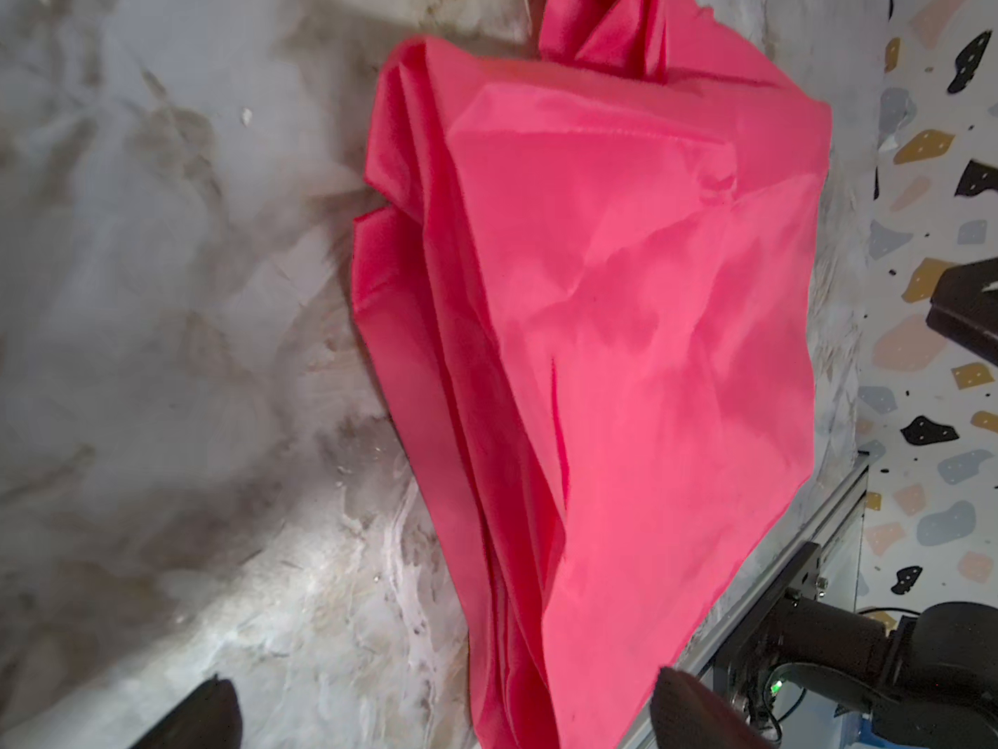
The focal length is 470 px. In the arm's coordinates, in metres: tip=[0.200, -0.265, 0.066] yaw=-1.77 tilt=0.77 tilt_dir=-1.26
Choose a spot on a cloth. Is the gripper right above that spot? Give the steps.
Cloth: pixel (583, 258)
Where the gripper would land: (331, 600)
Error right in the image ≈ 0.053 m
Error up in the image ≈ 0.087 m
Image right, in the arm's axes = (cos(yaw), sin(yaw)) = (cos(-1.77), sin(-1.77)) = (-0.198, -0.980)
Image up, in the arm's axes = (-sin(yaw), cos(yaw)) = (0.980, -0.198)
Move = error right × image right + error up × image up = 0.053 × (-0.198, -0.980) + 0.087 × (0.980, -0.198) = (0.075, -0.069) m
Goal = tip + move = (0.200, -0.265) + (0.075, -0.069) = (0.275, -0.334) m
Length of the move = √(0.075² + (-0.069)²) = 0.102 m
Lined up (within 0.02 m)? 0.102 ≥ 0.02, so no
